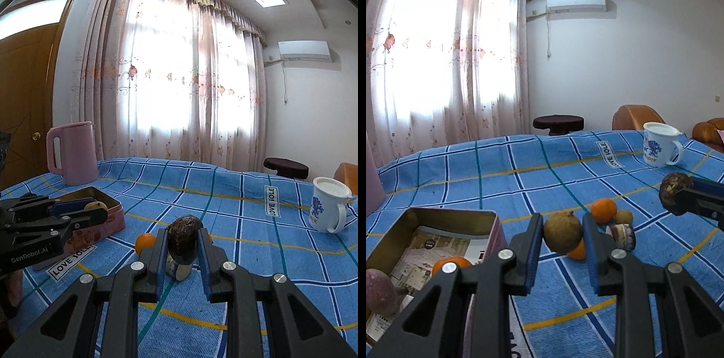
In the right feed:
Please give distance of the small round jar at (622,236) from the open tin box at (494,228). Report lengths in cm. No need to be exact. 14
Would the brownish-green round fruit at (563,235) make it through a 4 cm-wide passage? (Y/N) Y
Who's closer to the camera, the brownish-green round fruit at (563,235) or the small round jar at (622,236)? brownish-green round fruit
